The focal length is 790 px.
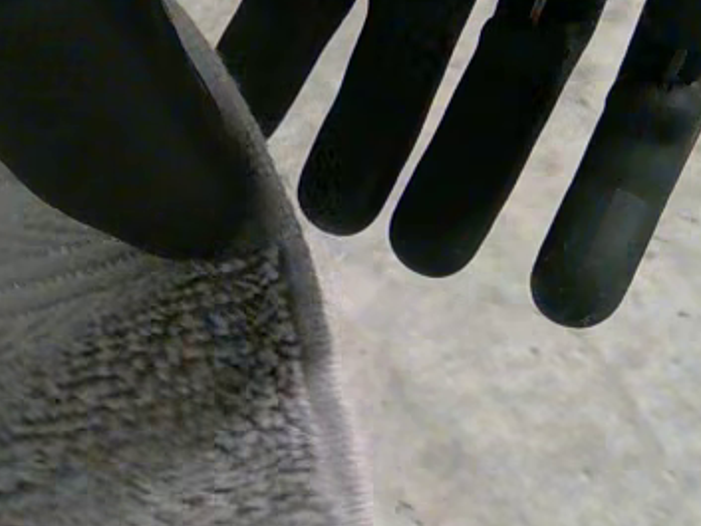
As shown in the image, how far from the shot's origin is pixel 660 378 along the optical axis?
57.1cm

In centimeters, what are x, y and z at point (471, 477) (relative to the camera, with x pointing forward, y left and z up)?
(61.4, -9.6, -17.0)

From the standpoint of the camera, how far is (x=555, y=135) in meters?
0.590

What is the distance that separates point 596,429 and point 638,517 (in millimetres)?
71

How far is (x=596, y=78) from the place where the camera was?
57.9 centimetres

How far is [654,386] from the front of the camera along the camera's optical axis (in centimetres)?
57.3

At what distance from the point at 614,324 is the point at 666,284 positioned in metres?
0.046

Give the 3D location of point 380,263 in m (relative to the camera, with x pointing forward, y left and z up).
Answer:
(0.629, -0.024, -0.001)

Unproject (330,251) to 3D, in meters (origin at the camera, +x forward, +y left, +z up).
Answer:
(0.640, 0.016, 0.009)

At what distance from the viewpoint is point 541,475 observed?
23.55 inches

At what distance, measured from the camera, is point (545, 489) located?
0.597 meters

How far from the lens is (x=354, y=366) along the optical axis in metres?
0.638

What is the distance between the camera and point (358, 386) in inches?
25.09

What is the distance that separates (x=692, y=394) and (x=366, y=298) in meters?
0.253

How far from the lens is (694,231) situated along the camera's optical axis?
56.3 cm
